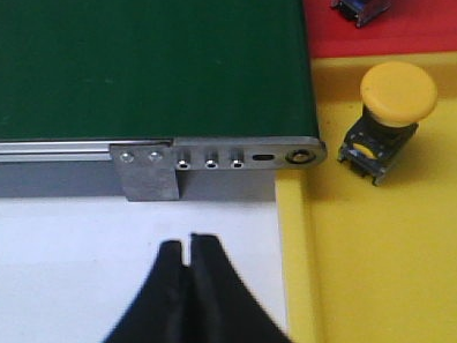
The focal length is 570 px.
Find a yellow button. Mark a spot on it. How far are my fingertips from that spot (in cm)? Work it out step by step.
Where the fingertips would meet: at (198, 283), depth ≈ 11.7 cm
Yellow button: at (397, 89), depth ≈ 29.6 cm
Forward = object depth - fingertip depth = 29.6 - 11.7 = 17.9 cm
Right of the fingertips ≈ 10.8 cm
Down from the fingertips ≈ -5.2 cm
Total distance = sqrt(forward^2 + right^2 + down^2) = sqrt(17.9^2 + 10.8^2 + (-5.2)^2) = 21.5 cm
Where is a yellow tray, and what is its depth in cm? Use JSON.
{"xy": [422, 274], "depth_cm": 32.1}
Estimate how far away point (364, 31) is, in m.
0.42
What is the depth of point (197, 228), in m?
0.35
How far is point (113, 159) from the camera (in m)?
0.31
